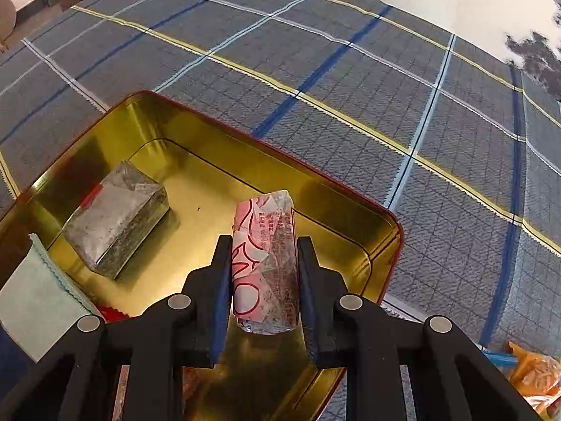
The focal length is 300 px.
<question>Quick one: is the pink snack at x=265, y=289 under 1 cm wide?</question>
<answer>nope</answer>
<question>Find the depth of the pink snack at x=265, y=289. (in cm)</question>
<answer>9.3 cm</answer>
